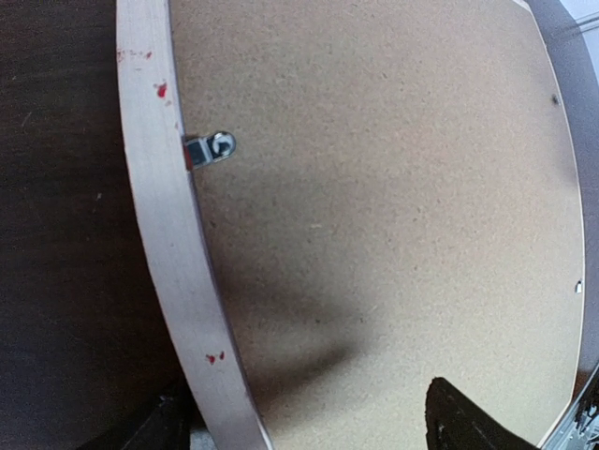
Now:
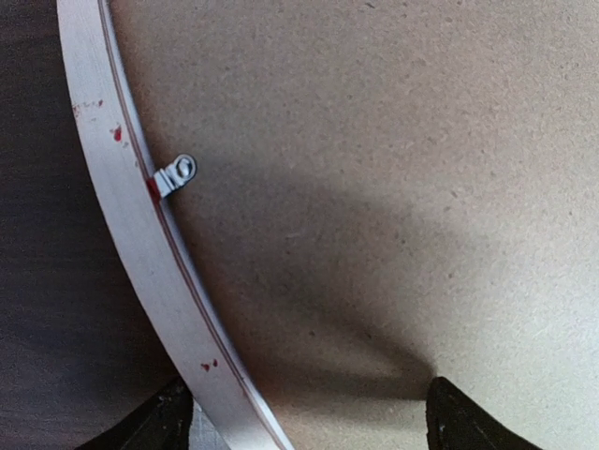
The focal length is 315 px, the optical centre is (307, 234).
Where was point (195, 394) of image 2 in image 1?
on the gripper
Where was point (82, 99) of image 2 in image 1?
moved
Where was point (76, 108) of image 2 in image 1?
moved
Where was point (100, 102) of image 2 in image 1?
moved
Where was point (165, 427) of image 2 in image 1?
on the gripper
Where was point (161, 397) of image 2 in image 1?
on the gripper
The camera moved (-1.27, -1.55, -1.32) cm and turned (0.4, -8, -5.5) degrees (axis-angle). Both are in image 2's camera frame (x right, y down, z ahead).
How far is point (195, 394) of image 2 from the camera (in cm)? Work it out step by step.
In image 1: it moves with the camera, so can't triangulate
Depth by eye ≈ 8.7 cm
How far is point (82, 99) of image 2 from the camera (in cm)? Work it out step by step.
In image 1: it moved, so can't triangulate
Depth by eye ≈ 7.5 cm
